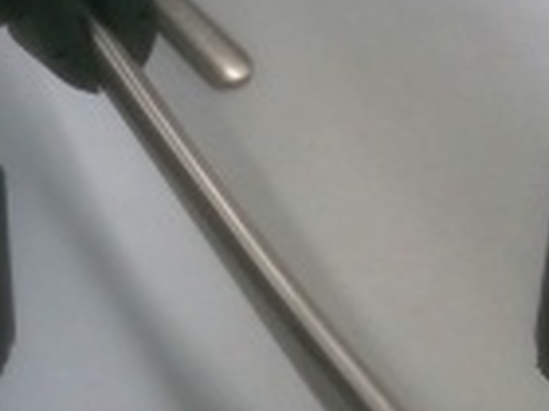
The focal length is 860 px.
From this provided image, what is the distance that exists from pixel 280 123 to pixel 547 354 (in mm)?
128

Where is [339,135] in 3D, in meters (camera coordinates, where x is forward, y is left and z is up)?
(0.224, -0.016, 0.019)

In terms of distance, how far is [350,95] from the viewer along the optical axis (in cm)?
23.2

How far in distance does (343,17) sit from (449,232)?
76 mm

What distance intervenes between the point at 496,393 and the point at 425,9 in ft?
0.383

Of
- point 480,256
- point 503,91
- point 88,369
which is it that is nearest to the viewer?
point 88,369

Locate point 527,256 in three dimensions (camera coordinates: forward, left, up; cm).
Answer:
(20.7, -5.9, -1.2)

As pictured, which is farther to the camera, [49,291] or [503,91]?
[503,91]

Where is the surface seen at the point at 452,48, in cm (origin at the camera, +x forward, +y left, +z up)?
(24.3, -5.0, 4.4)

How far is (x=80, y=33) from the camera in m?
0.161

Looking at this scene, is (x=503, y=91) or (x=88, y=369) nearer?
(x=88, y=369)

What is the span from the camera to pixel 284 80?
0.235 metres

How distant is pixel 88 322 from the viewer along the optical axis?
0.625ft

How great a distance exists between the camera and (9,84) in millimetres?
228

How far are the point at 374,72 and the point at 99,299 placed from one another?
99mm

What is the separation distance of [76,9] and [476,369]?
113 millimetres

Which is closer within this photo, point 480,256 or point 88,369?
point 88,369

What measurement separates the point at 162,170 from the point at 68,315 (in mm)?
50

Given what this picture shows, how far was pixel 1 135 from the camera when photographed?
0.219 meters

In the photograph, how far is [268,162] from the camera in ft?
0.716

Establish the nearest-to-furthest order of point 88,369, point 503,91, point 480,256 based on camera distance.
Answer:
1. point 88,369
2. point 480,256
3. point 503,91

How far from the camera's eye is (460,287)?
20.1 centimetres

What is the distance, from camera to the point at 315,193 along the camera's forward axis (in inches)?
8.42
